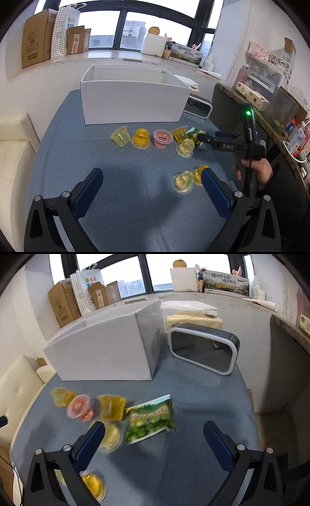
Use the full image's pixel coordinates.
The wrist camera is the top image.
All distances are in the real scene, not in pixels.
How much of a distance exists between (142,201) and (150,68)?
44.1cm

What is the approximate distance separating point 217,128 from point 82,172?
0.46m

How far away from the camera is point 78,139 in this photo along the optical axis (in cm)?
24.0

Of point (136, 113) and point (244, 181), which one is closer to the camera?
point (244, 181)

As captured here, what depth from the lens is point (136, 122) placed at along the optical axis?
33.0 cm

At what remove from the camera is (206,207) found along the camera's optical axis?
0.611ft

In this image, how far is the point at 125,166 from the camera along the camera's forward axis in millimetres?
224

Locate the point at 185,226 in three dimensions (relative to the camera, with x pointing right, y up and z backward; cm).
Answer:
(5.7, -15.9, -15.5)

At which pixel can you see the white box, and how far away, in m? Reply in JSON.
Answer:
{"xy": [131, 101], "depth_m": 0.276}

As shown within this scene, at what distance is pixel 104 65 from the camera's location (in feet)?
1.16

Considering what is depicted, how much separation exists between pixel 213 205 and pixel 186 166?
111 mm

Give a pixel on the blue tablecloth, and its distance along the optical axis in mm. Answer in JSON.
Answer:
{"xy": [126, 186], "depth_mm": 194}

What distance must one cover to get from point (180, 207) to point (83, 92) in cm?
30.3

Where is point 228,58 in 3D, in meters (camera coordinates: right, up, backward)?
(0.544, 0.546, -0.590)

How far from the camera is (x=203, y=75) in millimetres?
616

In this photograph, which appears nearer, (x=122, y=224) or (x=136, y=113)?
(x=122, y=224)

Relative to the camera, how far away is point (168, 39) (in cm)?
79.0

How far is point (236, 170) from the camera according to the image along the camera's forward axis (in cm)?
22.1

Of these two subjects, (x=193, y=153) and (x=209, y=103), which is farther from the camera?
(x=209, y=103)
